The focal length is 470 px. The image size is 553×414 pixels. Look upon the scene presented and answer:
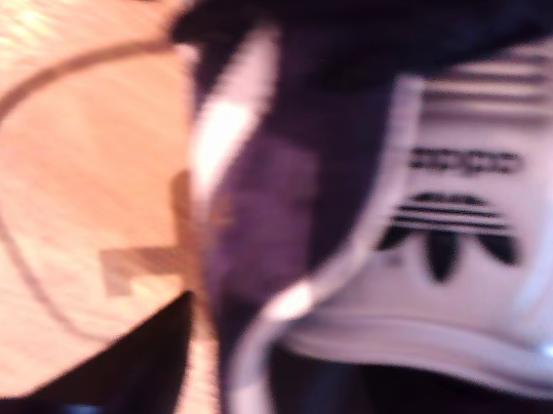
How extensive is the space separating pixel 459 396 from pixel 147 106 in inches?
4.17

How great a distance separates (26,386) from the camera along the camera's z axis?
16.7 cm

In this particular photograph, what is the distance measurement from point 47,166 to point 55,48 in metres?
0.034

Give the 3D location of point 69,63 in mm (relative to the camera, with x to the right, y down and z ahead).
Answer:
(-57, -40, 127)

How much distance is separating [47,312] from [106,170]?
0.055m

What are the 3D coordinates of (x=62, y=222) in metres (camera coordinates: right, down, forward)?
(-0.067, 0.005, 0.145)

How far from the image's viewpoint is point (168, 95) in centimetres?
13.3

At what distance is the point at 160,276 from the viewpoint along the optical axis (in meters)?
0.156

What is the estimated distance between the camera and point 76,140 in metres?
0.135

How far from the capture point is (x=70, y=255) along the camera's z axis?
0.149 meters

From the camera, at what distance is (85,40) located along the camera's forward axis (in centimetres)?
12.5

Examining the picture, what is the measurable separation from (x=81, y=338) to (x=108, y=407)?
3.72 inches

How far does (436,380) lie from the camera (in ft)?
0.285

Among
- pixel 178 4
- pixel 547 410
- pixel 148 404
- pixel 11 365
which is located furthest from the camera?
pixel 11 365

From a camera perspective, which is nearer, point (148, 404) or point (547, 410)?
point (547, 410)

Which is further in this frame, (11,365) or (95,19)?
(11,365)

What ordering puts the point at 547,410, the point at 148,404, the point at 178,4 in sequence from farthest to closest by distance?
1. the point at 178,4
2. the point at 148,404
3. the point at 547,410

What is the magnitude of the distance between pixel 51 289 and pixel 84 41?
8.0cm

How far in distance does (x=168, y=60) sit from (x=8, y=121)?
0.160 ft

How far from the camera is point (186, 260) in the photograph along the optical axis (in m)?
0.155

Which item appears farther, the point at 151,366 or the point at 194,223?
the point at 194,223

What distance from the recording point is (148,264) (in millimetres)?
154

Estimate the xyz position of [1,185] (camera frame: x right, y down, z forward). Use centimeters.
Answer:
(-8.2, -0.6, 13.8)
